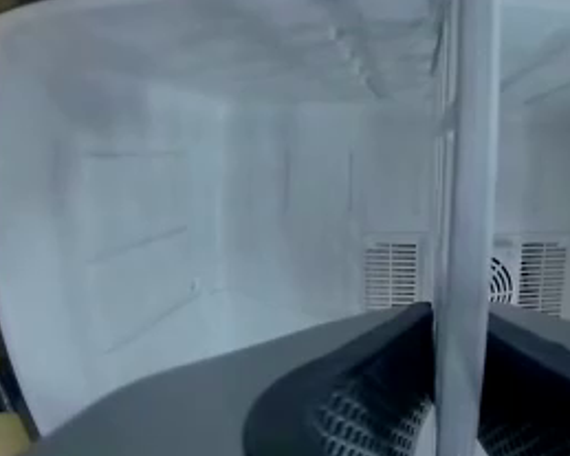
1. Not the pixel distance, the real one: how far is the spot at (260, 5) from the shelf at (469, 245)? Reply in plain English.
From the spot at (260, 5) to the shelf at (469, 245) it is 115 mm.
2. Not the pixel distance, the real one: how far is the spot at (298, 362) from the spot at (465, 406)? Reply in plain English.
From the spot at (298, 362) to the spot at (465, 406) it is 45 mm.
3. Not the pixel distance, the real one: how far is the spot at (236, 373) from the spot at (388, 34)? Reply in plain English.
From the spot at (236, 373) to the spot at (388, 34) it is 126 mm.
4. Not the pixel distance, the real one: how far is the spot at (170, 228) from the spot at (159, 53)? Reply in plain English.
From the spot at (170, 228) to the spot at (159, 53) it is 147 mm.
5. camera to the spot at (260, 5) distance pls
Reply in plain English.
Looking through the camera, the spot at (260, 5) is about 115 mm away.
